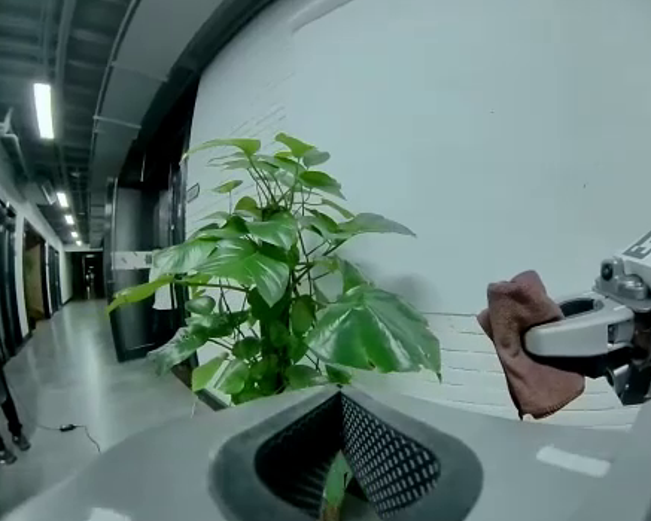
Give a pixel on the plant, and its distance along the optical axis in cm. [273, 273], 39 cm
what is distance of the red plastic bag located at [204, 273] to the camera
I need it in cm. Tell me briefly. I can't see the red plastic bag here.
